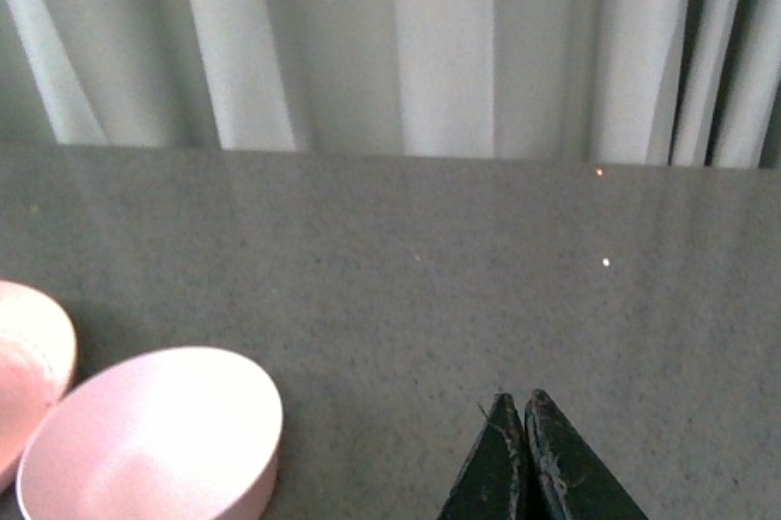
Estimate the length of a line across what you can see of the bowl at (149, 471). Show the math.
Real span ≈ 11.8 cm
Edges: (19, 464), (275, 464)
Span in the image = 275 - 19 = 256 px
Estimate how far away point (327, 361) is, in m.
0.42
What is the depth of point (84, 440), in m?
0.35
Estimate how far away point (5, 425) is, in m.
0.38
